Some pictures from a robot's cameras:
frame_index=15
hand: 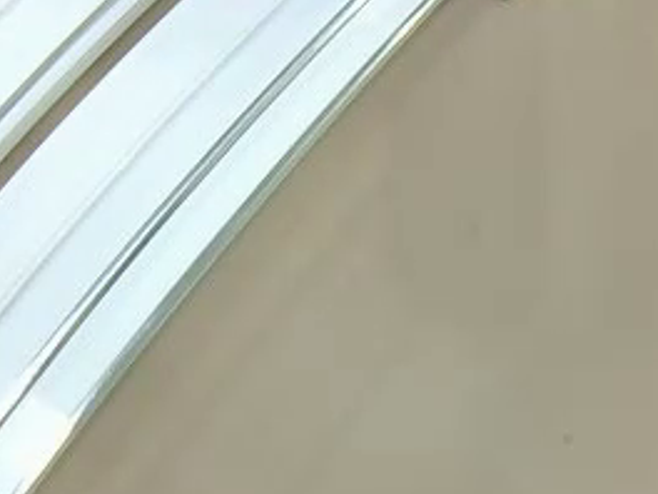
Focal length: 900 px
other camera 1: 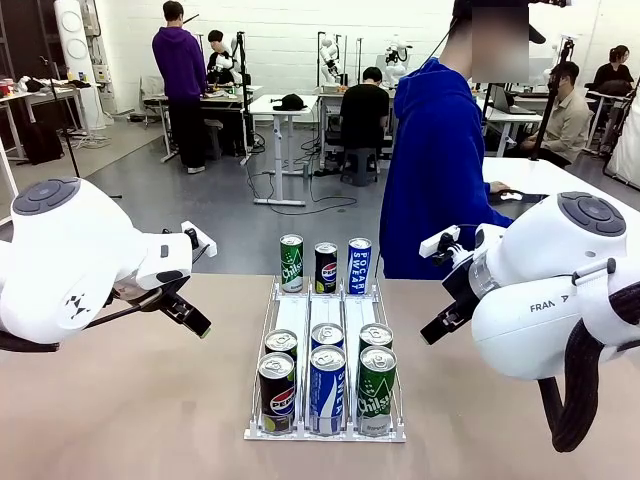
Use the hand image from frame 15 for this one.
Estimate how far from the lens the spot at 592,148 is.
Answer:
It's 11.6 inches away.
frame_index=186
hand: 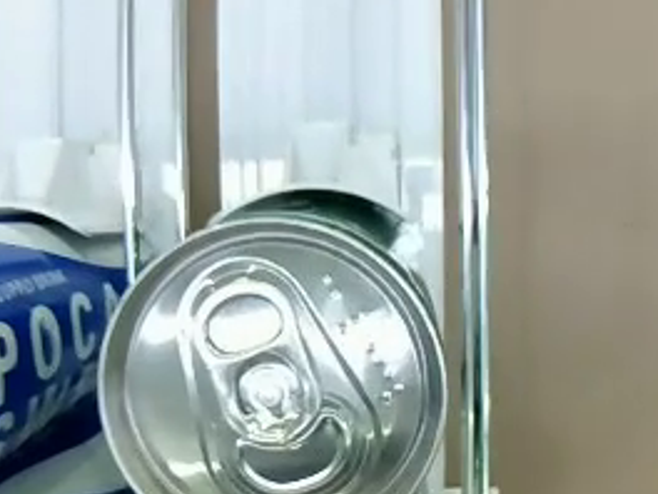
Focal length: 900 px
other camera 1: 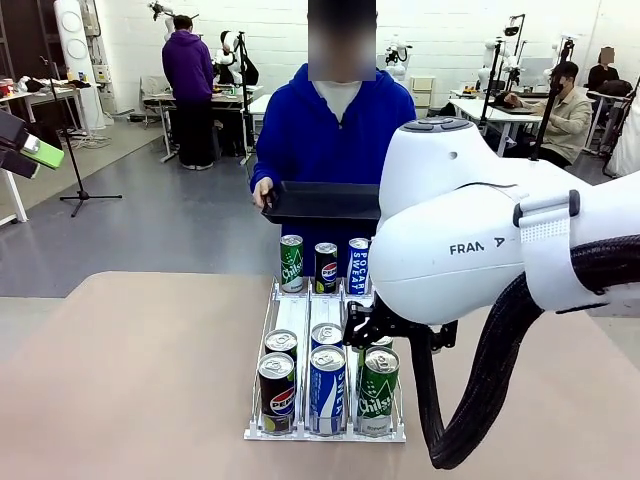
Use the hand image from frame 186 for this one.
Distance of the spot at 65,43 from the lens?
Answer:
Maybe 10.5 inches.
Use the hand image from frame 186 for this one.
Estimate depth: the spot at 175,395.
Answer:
The camera is 5.1 inches from the spot at 175,395.
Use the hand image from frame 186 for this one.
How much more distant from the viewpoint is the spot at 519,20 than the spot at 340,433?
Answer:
About 5.2 inches further away.
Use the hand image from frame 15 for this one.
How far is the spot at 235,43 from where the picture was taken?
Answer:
Somewhere near 11.4 inches.
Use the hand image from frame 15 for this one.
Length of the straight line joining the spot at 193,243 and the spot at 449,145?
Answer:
I get 3.4 inches.
